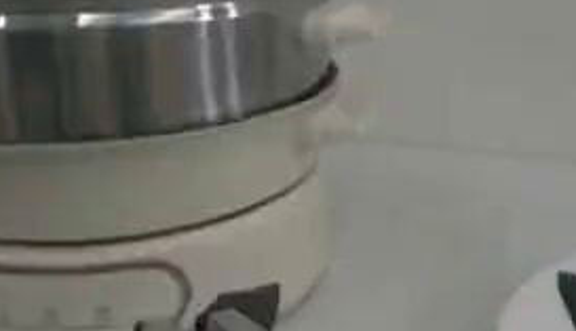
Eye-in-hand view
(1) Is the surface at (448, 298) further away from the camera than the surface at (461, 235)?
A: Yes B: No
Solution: B
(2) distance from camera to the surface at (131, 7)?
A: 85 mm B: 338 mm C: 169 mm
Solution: B
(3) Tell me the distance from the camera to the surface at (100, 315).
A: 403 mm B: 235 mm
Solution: A
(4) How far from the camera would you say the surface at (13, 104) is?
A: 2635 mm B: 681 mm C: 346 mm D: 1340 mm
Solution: C
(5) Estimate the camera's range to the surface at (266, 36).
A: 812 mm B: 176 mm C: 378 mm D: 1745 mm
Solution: C
